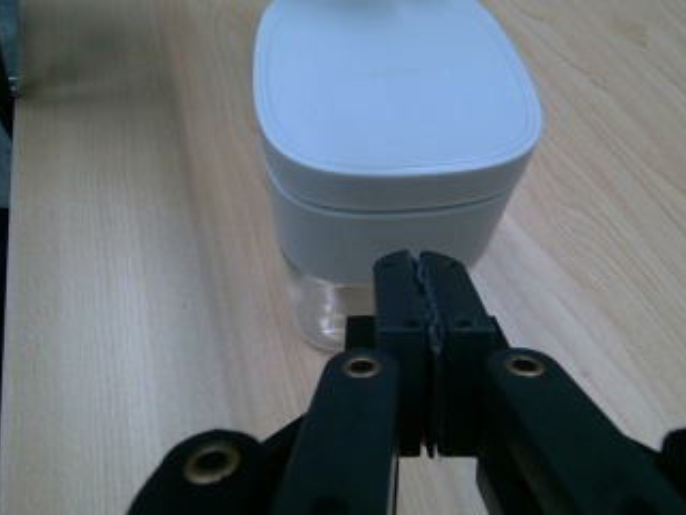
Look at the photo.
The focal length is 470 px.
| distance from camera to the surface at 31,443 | 183 mm |
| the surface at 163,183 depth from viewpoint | 247 mm |
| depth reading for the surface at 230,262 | 225 mm |
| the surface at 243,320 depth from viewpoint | 210 mm |
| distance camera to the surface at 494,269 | 225 mm |
